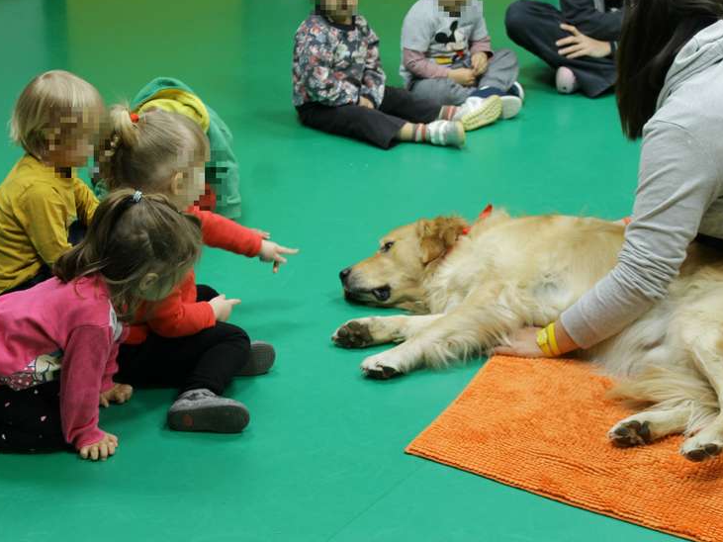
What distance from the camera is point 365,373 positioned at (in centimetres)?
317

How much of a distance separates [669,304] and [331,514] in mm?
1202

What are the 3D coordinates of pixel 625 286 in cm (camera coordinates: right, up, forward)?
(75, -4, 290)

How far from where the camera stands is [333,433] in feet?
9.42

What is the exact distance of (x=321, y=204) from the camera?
175 inches

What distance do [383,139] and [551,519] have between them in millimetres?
2943

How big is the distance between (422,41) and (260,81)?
1.04 metres

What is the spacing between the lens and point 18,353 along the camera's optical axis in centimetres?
263

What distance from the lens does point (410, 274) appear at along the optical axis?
12.0ft

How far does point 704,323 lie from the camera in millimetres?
2869

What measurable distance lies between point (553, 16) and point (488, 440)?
4.07 m

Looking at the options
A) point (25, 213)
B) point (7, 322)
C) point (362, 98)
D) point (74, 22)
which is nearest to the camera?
point (7, 322)

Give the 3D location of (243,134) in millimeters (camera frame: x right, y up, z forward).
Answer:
(-614, 714, 5302)

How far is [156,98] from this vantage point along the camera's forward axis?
165 inches

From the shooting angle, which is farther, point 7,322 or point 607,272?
point 607,272

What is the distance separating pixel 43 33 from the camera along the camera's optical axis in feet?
22.4

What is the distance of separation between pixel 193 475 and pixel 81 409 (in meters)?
0.34

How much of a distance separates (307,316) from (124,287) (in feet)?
3.30

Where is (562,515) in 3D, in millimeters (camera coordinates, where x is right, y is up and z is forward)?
(493, -601, 2517)

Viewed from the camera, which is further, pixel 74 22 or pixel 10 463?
pixel 74 22

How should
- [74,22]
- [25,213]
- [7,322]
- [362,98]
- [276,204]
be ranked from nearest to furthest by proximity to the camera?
[7,322]
[25,213]
[276,204]
[362,98]
[74,22]

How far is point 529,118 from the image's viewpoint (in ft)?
18.3

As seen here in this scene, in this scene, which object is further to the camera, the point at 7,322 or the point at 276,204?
the point at 276,204
